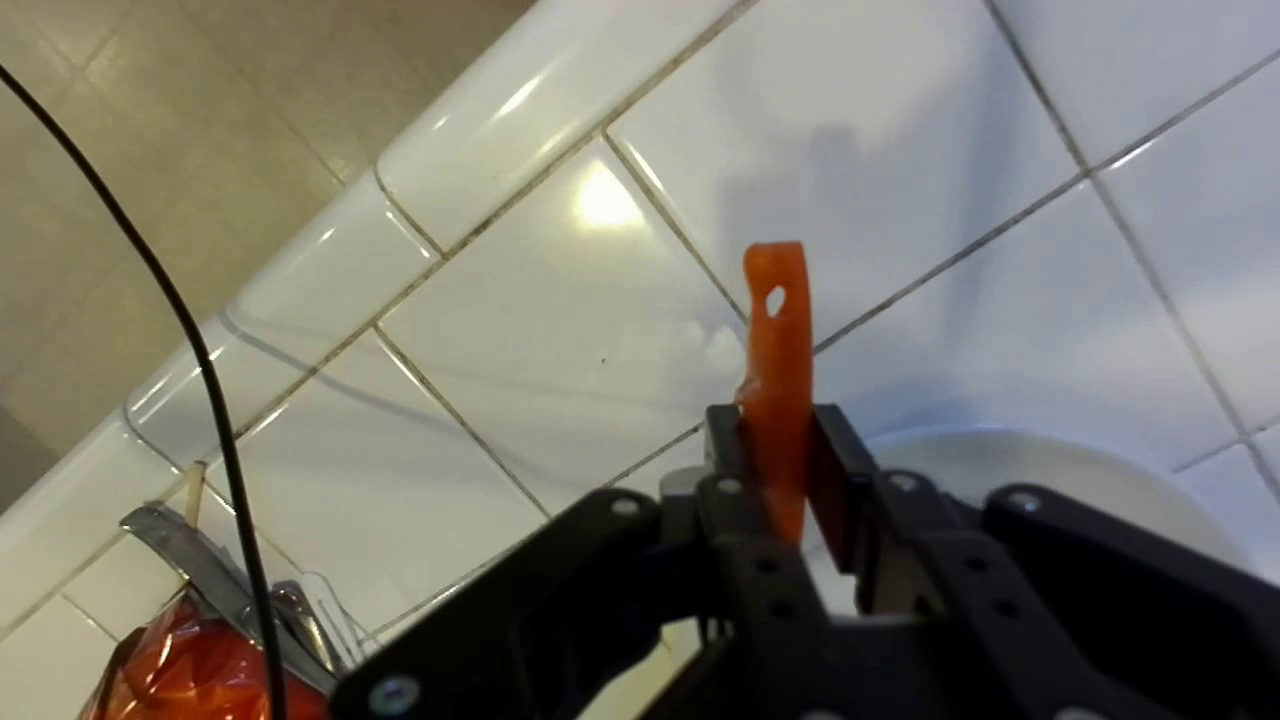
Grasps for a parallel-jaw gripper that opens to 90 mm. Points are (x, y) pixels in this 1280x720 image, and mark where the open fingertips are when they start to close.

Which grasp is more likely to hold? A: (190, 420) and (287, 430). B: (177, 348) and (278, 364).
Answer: A

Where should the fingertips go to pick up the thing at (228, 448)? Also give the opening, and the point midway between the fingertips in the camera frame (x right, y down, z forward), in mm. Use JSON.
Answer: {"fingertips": [[205, 430], [269, 424]], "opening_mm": 28, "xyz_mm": [-161, 25, 290]}

